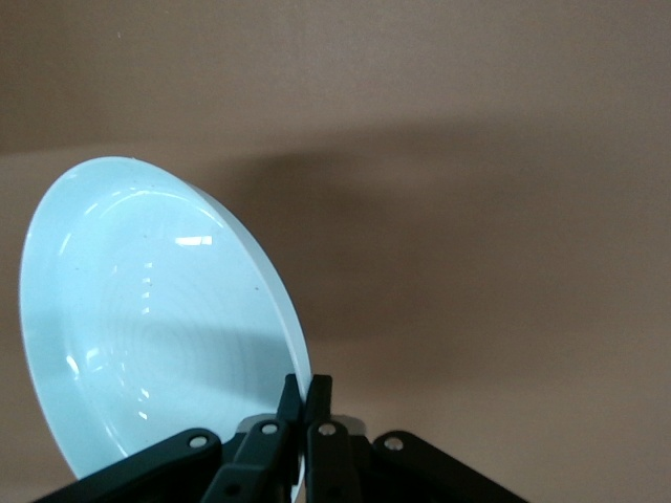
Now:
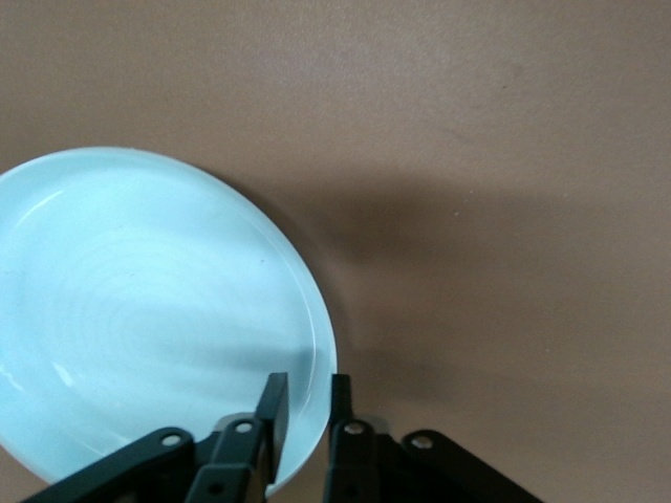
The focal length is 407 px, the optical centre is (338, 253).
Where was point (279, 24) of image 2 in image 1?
[424, 164]
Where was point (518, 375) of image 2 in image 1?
[558, 284]
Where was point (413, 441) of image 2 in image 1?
on the gripper
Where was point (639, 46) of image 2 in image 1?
[578, 139]
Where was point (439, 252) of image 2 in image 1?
[511, 239]
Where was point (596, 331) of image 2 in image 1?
[589, 256]
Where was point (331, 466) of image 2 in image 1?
on the gripper
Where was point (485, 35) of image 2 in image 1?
[513, 149]
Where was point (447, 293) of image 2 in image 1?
[517, 256]
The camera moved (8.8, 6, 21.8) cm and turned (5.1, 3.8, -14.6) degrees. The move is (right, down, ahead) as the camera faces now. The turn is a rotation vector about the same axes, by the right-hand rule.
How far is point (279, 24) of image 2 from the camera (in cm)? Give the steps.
Match in image 1: (424, 164)
Lens distortion: small
Without the rotation = (424, 164) rotated by (-5.1, -3.8, 14.6) degrees = (410, 222)
Shift in y = 222 - 24 = 198 px
Pixels from centre = 222 - 253 = -31 px
Depth = (focal length * move down - pixels from centre * move ahead) / shift = (407 * 6 - (-31) * 21.8) / 198 = (2442 - (-675.8)) / 198 = 3117.8 / 198 = 15.7 cm
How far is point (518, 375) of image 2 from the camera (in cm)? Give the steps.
Match in image 1: (558, 284)
Lens distortion: small
Without the rotation = (558, 284) rotated by (-5.1, -3.8, 14.6) degrees = (509, 369)
Shift in x = 509 - 518 = -9 px, too small to triangulate
Depth ~ 18.4 cm
